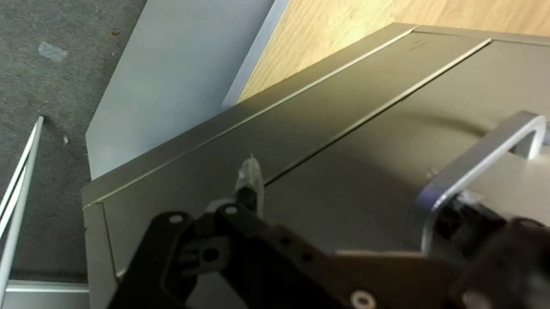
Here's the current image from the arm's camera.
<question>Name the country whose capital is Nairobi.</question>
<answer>Kenya</answer>
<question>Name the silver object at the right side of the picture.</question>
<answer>It is a handle.</answer>
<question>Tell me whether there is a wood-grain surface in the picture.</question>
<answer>Yes, a light wood-grain surface is visible.</answer>
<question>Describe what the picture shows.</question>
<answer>A dark gripper is in front of a grey panelled unit with a silver handle, with a light wood-grain surface above and a dark grey floor to the left.</answer>
<question>Find the distance between the handle at (477, 159) and the camera. I need it in cm.</question>
<answer>13.5</answer>
